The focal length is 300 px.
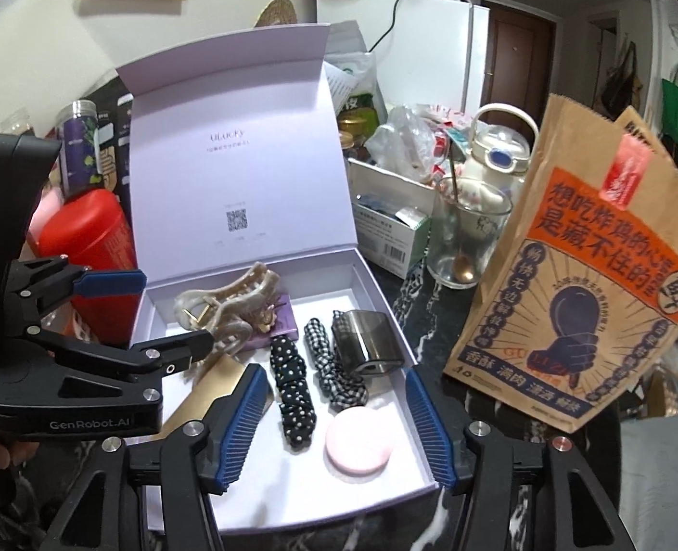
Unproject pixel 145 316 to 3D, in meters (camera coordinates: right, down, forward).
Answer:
(-0.186, 0.037, 0.238)

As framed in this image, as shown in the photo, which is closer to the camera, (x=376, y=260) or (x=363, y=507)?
(x=363, y=507)

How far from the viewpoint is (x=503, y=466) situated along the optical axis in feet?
0.189

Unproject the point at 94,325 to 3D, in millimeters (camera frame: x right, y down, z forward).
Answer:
(-258, 48, 230)

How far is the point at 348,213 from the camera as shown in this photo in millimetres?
287

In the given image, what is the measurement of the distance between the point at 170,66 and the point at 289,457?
384 mm

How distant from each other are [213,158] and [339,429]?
0.869ft

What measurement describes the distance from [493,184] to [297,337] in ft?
0.954

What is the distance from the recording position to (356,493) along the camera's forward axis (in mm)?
172

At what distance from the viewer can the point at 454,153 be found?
56.6 centimetres

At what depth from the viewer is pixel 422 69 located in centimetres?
68.2

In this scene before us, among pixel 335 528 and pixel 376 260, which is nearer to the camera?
pixel 335 528

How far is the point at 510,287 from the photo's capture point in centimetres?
16.7

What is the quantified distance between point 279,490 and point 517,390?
0.206m

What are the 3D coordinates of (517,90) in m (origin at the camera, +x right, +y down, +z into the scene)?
(2.090, -2.216, 2.513)

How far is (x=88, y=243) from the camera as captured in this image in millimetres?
191

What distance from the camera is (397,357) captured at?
0.206m

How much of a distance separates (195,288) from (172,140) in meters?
0.155

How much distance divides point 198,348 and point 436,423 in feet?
0.414

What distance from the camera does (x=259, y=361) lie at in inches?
10.02

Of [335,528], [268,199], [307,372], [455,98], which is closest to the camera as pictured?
[335,528]

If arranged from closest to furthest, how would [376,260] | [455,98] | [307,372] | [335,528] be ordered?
1. [335,528]
2. [307,372]
3. [376,260]
4. [455,98]

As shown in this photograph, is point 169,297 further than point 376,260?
No
